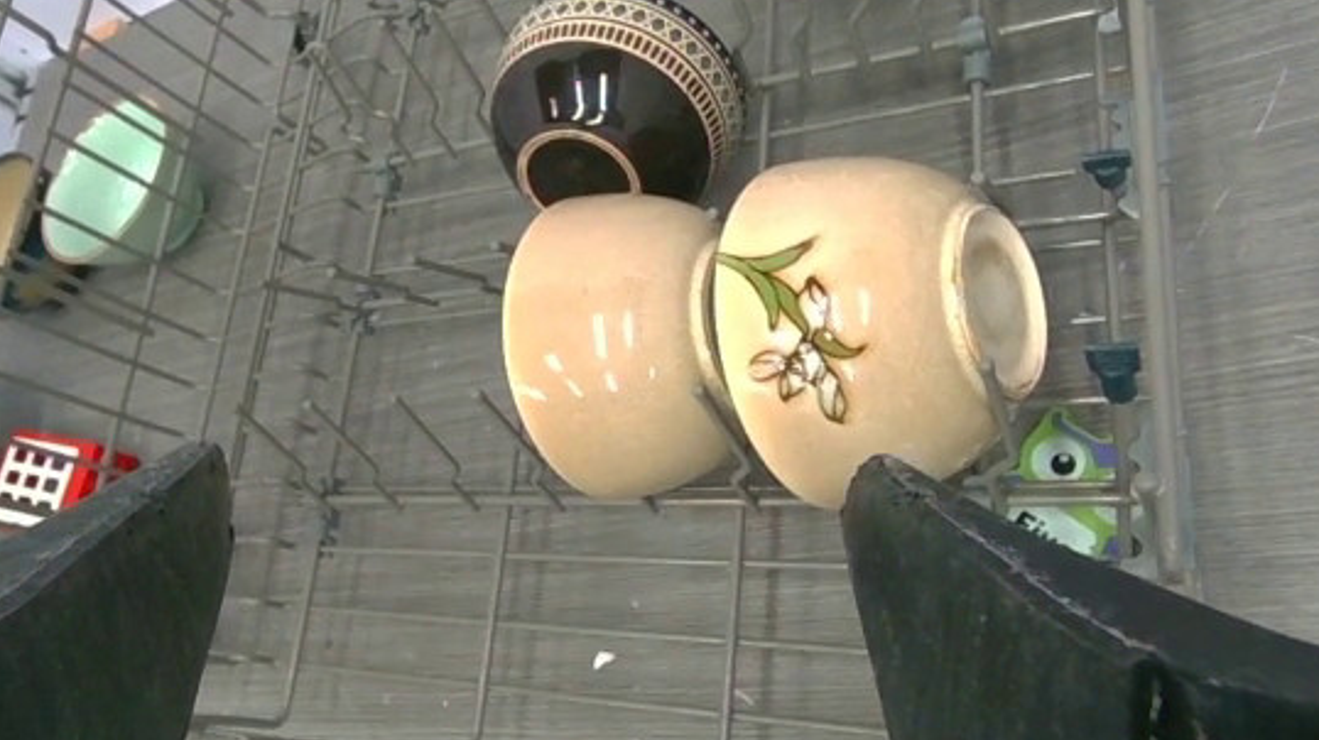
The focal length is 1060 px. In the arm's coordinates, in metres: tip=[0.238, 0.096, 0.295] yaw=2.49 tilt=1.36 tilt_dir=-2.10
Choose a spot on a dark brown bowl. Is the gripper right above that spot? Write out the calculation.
Dark brown bowl: pixel (616, 96)
Where the gripper would land: (970, 706)
Offset right in the image ≈ -0.073 m
Offset up in the image ≈ 0.223 m
Image right, in the arm's axes = (cos(yaw), sin(yaw)) = (cos(2.49), sin(2.49)) = (-0.795, 0.606)
Image up, in the arm's axes = (-sin(yaw), cos(yaw)) = (-0.606, -0.795)
Move = offset right × image right + offset up × image up = -0.073 × (-0.795, 0.606) + 0.223 × (-0.606, -0.795) = (-0.077, -0.222) m
Goal = tip + move = (0.238, 0.096) + (-0.077, -0.222) = (0.161, -0.126) m
Length of the move = √((-0.077)² + (-0.222)²) = 0.235 m
Lined up (within 0.02 m)? 0.235 ≥ 0.02, so no
